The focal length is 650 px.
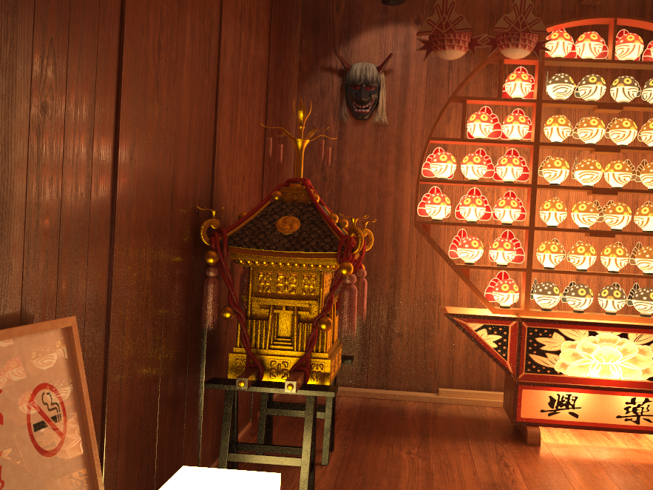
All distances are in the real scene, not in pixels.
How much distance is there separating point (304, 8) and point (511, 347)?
2429 millimetres

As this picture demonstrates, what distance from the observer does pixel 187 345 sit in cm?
236

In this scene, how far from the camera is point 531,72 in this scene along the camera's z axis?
12.9 ft

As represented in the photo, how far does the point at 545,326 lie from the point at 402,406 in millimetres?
1033

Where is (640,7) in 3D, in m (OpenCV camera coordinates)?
(1.91, -1.45, 3.84)

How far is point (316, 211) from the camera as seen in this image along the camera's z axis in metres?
2.48

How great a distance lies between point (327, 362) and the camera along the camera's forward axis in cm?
241

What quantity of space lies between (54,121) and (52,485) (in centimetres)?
74

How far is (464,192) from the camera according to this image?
3999 mm

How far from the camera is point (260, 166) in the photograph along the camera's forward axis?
10.8ft

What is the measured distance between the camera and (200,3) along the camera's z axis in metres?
2.30

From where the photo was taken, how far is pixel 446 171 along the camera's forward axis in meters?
3.40

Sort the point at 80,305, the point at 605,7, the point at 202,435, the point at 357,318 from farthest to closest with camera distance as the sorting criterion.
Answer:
1. the point at 605,7
2. the point at 357,318
3. the point at 202,435
4. the point at 80,305

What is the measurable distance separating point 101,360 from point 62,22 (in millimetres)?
817

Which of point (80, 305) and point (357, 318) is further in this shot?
point (357, 318)

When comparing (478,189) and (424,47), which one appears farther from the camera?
(478,189)

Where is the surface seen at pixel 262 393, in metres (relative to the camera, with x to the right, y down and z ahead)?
(-0.28, 0.65, 2.89)

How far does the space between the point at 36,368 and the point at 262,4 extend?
231 cm

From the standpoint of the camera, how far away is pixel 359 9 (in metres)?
4.07

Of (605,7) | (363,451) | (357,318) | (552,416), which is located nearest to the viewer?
(357,318)

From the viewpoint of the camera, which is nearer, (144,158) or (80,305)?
(80,305)

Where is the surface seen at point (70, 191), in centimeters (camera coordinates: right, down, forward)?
(-58, -12, 153)

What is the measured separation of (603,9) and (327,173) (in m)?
1.96
